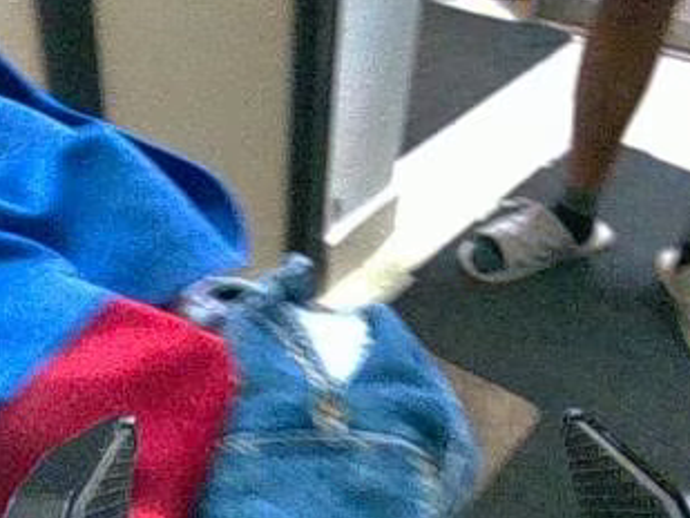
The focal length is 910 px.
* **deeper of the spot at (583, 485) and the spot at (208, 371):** The spot at (208, 371).
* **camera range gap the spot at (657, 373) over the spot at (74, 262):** 91.2 cm.
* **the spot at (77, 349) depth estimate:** 20.0 cm.
